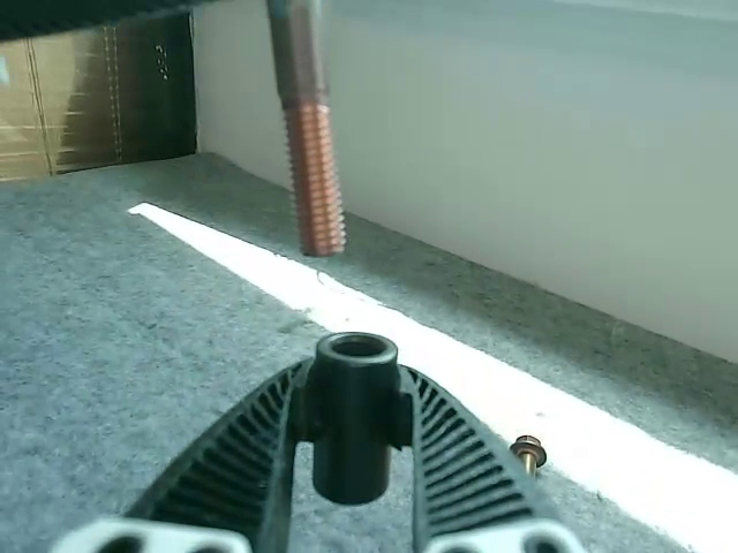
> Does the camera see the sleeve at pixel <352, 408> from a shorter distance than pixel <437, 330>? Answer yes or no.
yes
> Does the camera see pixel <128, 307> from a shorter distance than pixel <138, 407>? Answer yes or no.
no
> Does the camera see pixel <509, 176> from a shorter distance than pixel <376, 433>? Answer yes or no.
no
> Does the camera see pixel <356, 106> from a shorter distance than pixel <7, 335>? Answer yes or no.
no
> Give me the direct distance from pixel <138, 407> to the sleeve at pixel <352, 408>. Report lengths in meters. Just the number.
0.240
